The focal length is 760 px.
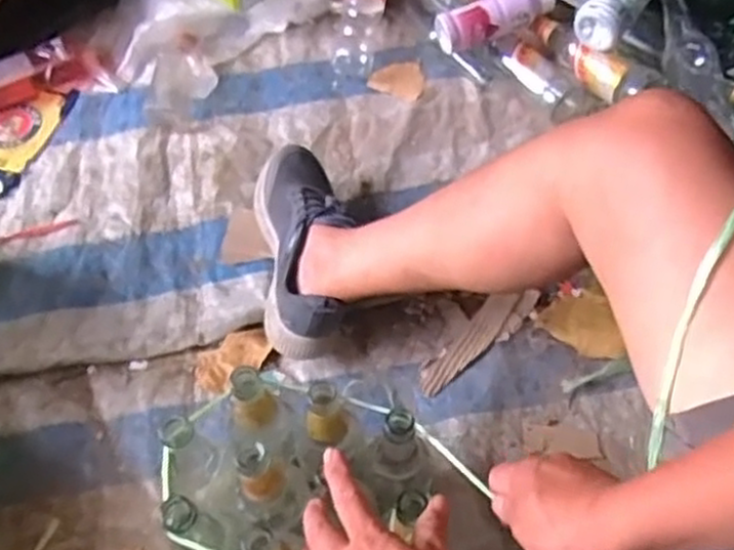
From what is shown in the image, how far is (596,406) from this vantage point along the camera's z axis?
88.6 centimetres

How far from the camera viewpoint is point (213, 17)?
1194 millimetres

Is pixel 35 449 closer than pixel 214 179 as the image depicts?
Yes

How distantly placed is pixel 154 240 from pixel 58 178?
18.9 cm

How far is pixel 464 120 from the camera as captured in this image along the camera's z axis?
1104 millimetres

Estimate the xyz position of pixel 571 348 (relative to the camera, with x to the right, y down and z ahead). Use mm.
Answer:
(253, 91, 922)

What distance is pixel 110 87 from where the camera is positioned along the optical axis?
1.171 m

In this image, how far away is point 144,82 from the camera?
3.843 ft

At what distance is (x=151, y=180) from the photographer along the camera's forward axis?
42.82 inches

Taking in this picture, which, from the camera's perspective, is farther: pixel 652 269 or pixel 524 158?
pixel 524 158

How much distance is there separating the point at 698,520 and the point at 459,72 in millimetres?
841

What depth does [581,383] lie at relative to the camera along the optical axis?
2.937 feet

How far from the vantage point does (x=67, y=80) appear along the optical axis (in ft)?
3.893

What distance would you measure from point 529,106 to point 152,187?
21.45 inches

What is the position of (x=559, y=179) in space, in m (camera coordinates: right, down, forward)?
(0.150, -0.074, 0.583)

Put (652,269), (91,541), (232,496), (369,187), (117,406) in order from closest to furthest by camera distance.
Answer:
(652,269)
(232,496)
(91,541)
(117,406)
(369,187)

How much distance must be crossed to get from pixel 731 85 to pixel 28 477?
1001 mm

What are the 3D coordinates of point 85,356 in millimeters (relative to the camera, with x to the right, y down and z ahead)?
(-338, 99, 950)

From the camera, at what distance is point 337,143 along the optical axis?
3.576 feet

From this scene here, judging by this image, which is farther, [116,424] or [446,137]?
[446,137]

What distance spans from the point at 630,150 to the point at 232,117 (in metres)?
0.736

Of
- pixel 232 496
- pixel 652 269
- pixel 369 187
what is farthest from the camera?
pixel 369 187

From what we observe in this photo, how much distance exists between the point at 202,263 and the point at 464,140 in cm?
40.1
